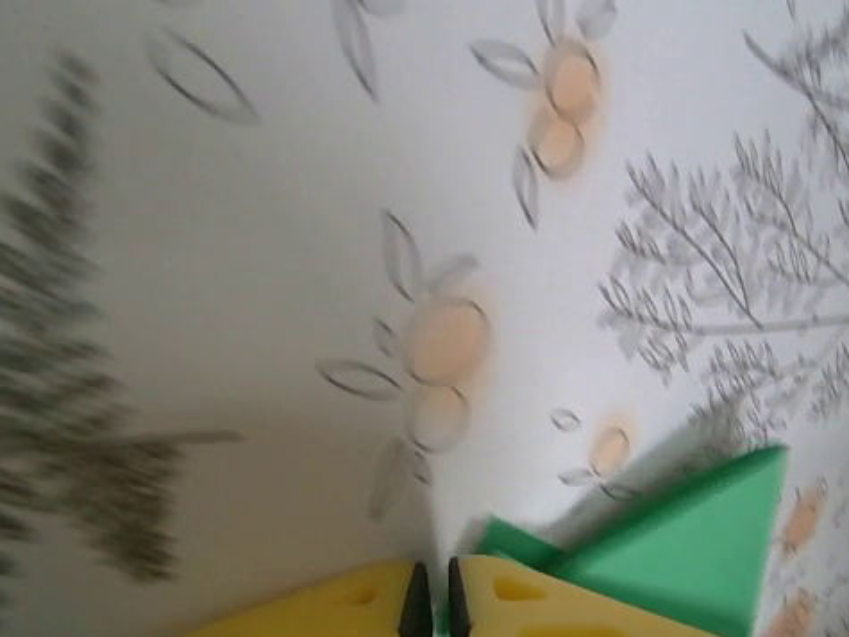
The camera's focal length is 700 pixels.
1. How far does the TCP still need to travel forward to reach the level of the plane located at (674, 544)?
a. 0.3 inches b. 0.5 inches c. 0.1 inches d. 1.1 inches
d
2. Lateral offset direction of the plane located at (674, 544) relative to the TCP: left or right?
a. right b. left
a
